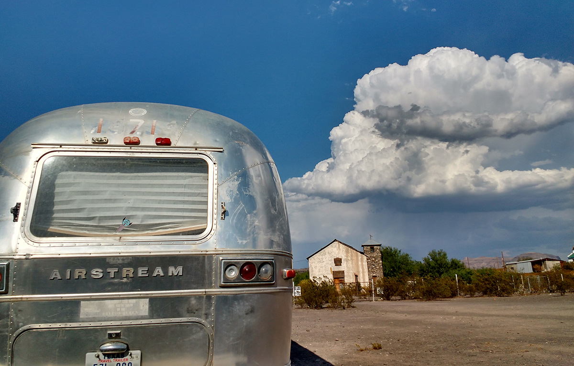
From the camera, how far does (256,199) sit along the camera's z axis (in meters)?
3.27

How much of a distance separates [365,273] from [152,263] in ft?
121

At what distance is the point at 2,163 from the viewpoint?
3098 mm

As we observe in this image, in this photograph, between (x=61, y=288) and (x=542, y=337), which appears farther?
(x=542, y=337)

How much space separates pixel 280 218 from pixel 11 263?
1968 millimetres

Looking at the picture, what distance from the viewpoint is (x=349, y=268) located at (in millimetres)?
37625

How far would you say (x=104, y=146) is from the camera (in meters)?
3.18

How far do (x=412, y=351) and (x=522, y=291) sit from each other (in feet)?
67.6

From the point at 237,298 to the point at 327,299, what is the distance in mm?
16176

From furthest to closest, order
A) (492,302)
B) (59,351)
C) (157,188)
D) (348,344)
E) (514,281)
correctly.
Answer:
(514,281)
(492,302)
(348,344)
(157,188)
(59,351)

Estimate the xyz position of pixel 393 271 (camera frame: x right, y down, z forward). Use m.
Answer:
(14.26, 11.81, 52.88)

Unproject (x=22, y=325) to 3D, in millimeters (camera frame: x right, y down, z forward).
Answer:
(-1767, 948, 2645)

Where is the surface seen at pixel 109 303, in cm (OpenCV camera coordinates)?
(-123, 83, 274)

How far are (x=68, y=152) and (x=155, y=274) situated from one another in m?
1.24

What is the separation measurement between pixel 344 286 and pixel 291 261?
17974 millimetres

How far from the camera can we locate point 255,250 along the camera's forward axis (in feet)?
10.1

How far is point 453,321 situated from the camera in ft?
37.8

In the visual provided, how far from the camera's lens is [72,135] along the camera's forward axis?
3.20 m

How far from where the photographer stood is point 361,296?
25.0 meters

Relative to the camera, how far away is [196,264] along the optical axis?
2896 mm

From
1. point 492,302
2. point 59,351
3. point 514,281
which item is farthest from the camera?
point 514,281

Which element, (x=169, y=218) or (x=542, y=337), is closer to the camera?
(x=169, y=218)
